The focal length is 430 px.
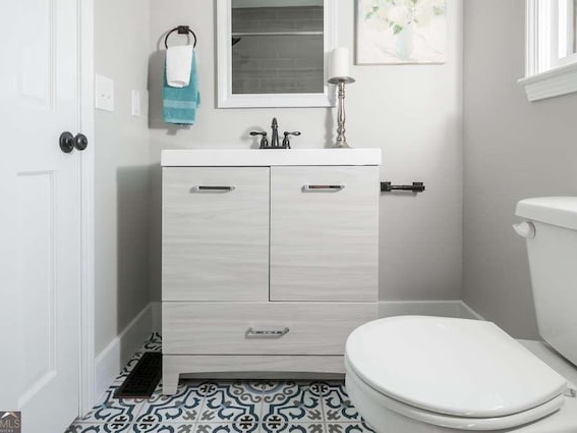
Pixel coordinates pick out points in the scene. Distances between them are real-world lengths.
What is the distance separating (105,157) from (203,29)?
0.84 m

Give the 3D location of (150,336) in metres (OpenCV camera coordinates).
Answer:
(-0.65, 0.56, 2.00)

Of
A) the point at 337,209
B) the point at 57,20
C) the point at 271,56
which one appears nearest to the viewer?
the point at 57,20

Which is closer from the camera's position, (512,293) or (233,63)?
(512,293)

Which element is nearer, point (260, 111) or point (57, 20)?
point (57, 20)

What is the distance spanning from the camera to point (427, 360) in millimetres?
835

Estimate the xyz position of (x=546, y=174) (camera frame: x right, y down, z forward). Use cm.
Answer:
(80, -13, 134)

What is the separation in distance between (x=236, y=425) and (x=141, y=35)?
1617 mm

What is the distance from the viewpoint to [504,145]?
1616 mm

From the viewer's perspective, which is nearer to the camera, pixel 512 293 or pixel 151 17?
pixel 512 293

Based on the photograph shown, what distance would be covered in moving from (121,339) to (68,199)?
656 mm

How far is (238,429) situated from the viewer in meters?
1.30

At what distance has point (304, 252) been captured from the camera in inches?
57.1

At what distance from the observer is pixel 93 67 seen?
1362mm

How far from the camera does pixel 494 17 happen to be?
169 centimetres

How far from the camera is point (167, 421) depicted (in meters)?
1.33

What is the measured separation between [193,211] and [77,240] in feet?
1.19

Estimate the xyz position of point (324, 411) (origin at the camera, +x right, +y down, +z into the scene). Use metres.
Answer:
(0.12, 0.64, 1.41)

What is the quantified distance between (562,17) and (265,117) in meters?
1.16

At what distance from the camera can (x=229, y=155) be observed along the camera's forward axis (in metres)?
1.42

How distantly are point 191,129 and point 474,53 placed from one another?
4.24 ft

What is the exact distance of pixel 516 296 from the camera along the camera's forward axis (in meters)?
1.55

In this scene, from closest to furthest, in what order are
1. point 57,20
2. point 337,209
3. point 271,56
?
point 57,20, point 337,209, point 271,56
